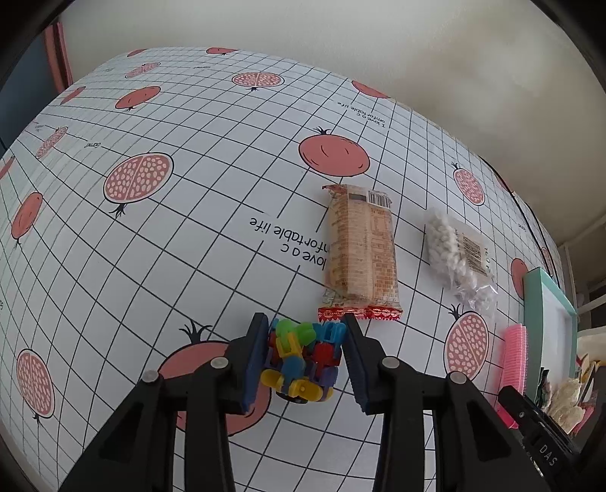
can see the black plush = No
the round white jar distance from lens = No round white jar in view
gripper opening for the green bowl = Not in view
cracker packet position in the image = <360, 246>
